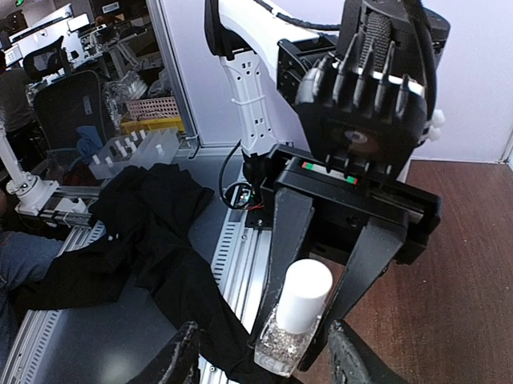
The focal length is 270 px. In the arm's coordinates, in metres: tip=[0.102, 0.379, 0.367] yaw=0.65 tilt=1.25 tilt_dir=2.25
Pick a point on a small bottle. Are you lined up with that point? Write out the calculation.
Small bottle: at (292, 323)
Spot straight below the gripper: (268, 344)
Gap right in the picture ≈ 0.011 m
Gap up in the picture ≈ 0.004 m
Picture right, in the arm's axes = (cos(yaw), sin(yaw)) = (cos(0.65), sin(0.65)) = (0.796, 0.605)
Picture up, in the arm's axes = (-sin(yaw), cos(yaw)) = (-0.605, 0.796)
Move = gap right × picture right + gap up × picture up = 0.011 × (0.796, 0.605) + 0.004 × (-0.605, 0.796) = (0.006, 0.010) m
New position = tip + move = (0.102, 0.379) + (0.006, 0.010) = (0.108, 0.389) m
Distance to move = √(0.006² + 0.010²) = 0.012 m
Lined up (within 0.02 m)? 0.012 < 0.02, so yes
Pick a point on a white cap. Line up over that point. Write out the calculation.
White cap: at (309, 279)
Spot straight below the gripper: (268, 344)
Gap right in the picture ≈ 0.017 m
Gap up in the picture ≈ 0.012 m
Picture right, in the arm's axes = (cos(yaw), sin(yaw)) = (cos(0.65), sin(0.65)) = (0.796, 0.605)
Picture up, in the arm's axes = (-sin(yaw), cos(yaw)) = (-0.605, 0.796)
Move = gap right × picture right + gap up × picture up = 0.017 × (0.796, 0.605) + 0.012 × (-0.605, 0.796) = (0.006, 0.020) m
New position = tip + move = (0.102, 0.379) + (0.006, 0.020) = (0.108, 0.399) m
Distance to move = √(0.006² + 0.020²) = 0.021 m
Already lined up (within 0.02 m)? 0.021 ≥ 0.02, so no
